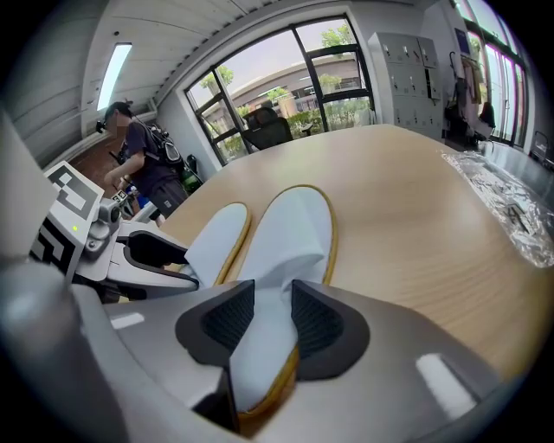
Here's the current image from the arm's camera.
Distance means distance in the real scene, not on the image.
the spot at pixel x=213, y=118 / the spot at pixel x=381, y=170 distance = 342 centimeters.
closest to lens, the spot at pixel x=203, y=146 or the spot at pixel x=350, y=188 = The spot at pixel x=350, y=188.
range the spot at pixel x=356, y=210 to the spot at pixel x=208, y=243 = 21 centimeters.
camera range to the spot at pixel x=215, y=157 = 290 centimeters.
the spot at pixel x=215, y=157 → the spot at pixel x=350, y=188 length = 347 centimeters.
